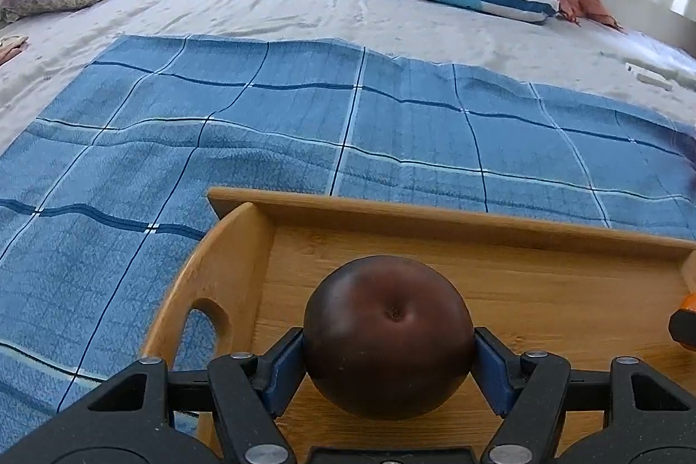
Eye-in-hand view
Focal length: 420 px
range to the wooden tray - 24 cm
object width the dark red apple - 6 cm
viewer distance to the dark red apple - 12 cm
